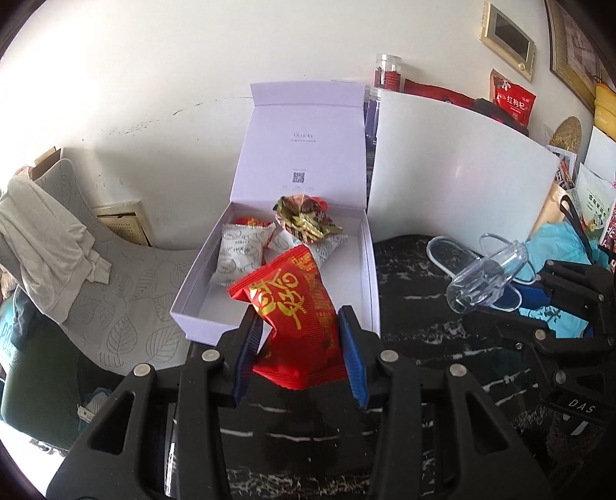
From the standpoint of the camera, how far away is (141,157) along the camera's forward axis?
22.87 inches

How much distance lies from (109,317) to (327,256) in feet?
2.205

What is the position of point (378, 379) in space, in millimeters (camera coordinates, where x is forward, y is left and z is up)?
(68, -26, -44)

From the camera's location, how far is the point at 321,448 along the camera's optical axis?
0.568ft

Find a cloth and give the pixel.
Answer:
(50, 239)

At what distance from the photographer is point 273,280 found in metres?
0.106

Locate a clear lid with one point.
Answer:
(447, 250)

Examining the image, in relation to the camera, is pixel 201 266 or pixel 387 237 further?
pixel 387 237

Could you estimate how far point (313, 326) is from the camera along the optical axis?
10.0 centimetres

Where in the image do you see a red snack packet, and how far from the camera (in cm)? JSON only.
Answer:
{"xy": [293, 308], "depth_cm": 10.0}

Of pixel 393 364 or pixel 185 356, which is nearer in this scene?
pixel 393 364

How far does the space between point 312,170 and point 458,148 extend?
0.773ft

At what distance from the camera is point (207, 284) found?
31.0cm

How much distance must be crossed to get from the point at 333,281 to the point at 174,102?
596 mm

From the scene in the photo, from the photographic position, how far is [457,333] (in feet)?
0.854

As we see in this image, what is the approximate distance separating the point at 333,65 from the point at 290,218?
410mm

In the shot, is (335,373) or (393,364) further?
(335,373)

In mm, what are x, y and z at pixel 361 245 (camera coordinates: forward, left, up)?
(356, -93, 2)

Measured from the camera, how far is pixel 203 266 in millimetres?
299

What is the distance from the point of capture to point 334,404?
21.0 cm

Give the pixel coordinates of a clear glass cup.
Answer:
[485, 277]

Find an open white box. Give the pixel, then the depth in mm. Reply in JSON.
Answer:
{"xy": [370, 246], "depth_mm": 308}

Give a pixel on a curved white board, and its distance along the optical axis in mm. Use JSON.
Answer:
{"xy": [454, 177], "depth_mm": 285}
